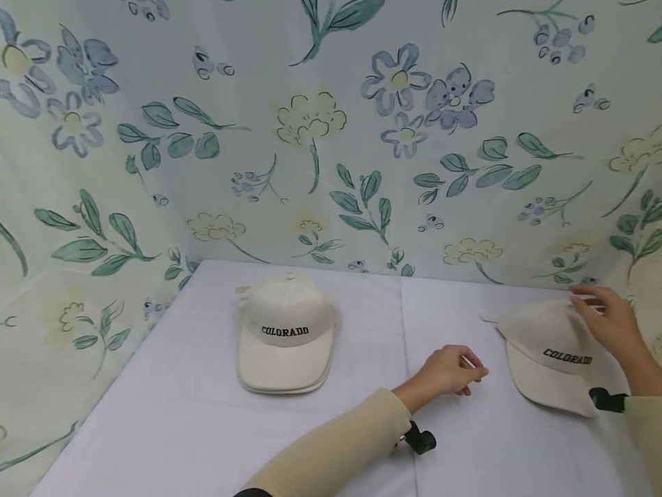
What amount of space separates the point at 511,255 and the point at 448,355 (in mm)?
353

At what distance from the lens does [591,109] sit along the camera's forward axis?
19.40 inches

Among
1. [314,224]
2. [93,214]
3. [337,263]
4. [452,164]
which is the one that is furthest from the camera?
[337,263]

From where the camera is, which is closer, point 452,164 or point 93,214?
point 93,214

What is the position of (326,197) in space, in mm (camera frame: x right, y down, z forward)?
(-8, -116, 668)

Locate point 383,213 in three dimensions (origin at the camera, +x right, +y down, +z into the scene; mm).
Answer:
(114, -84, 689)

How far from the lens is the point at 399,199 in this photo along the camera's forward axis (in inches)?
25.88

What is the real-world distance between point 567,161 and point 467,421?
547 millimetres

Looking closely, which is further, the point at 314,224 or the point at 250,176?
the point at 314,224

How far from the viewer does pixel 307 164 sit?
0.612m

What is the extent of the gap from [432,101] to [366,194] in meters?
0.222

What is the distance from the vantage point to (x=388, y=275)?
0.811m

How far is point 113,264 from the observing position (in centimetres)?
57.7

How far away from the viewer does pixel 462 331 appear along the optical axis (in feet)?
2.242

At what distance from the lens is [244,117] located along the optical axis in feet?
1.870

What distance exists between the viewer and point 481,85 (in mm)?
489

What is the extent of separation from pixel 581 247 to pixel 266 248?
0.717m

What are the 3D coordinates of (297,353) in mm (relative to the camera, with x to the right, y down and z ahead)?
(-60, 210, 592)

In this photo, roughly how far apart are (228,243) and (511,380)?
2.251 ft

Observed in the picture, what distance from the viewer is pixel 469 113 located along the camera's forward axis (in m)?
0.519

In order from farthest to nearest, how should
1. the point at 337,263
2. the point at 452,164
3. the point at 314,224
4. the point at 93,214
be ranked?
the point at 337,263
the point at 314,224
the point at 452,164
the point at 93,214

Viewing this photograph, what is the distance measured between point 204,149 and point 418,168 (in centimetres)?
40.5

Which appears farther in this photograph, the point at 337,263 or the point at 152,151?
the point at 337,263
